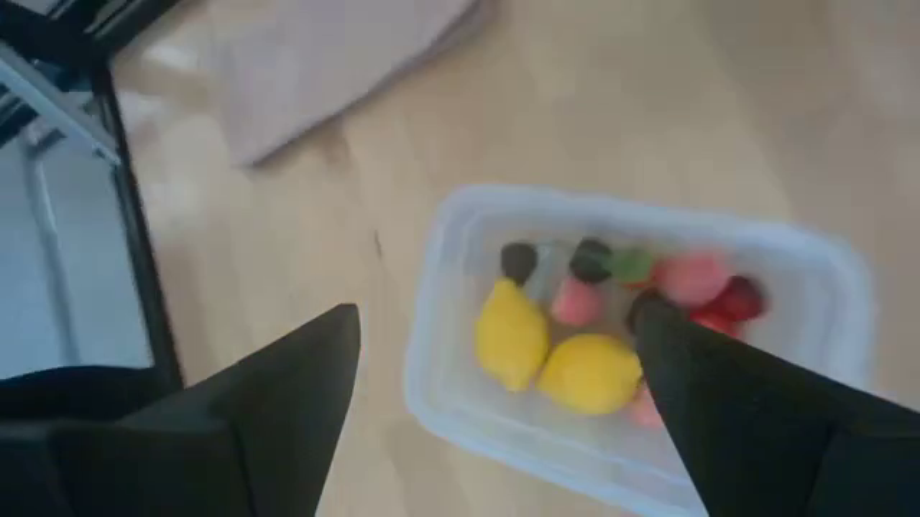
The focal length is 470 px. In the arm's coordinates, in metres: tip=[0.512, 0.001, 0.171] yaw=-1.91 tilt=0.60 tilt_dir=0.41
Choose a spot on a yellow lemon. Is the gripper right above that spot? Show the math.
Yellow lemon: at (592, 372)
Going straight down, the gripper lands at: (603, 310)
Offset right in the image: about -0.001 m
Offset up in the image: about -0.029 m
Image right, in the arm's axes = (cos(yaw), sin(yaw)) = (cos(-1.91), sin(-1.91)) = (-0.333, -0.943)
Image up, in the arm's axes = (-sin(yaw), cos(yaw)) = (0.943, -0.333)
Move = offset right * image right + offset up * image up = -0.001 * (-0.333, -0.943) + (-0.029) * (0.943, -0.333) = (-0.027, 0.011) m
Target = tip + move = (0.512, 0.001) + (-0.027, 0.011) = (0.485, 0.012) m
Distance to move = sqrt((-0.027)^2 + 0.011^2) = 0.029 m
Lined up (within 0.02 m)? 0.029 >= 0.02, so no
